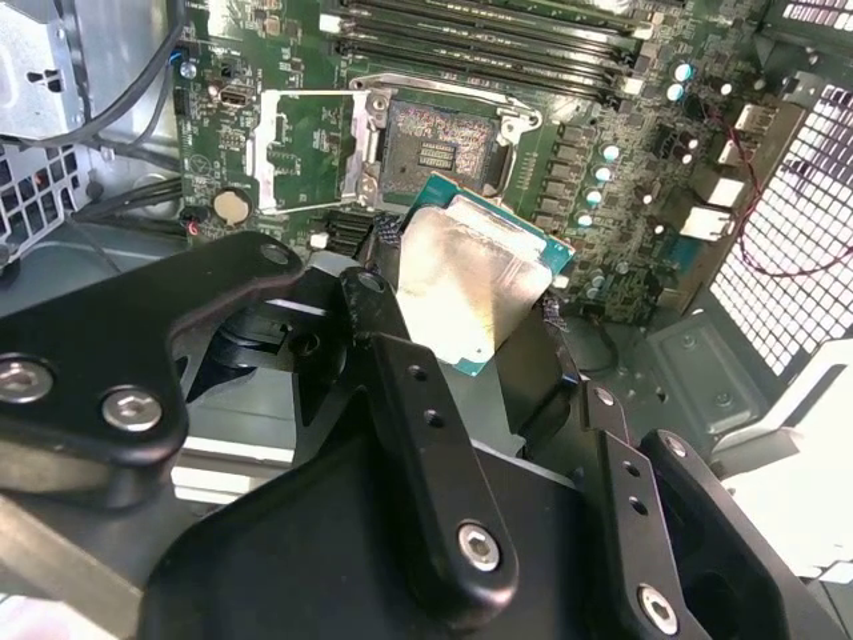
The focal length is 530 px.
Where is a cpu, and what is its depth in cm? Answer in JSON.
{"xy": [473, 287], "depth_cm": 14.3}
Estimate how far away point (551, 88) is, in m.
0.27
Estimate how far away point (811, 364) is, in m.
0.20
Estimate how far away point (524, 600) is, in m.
0.07
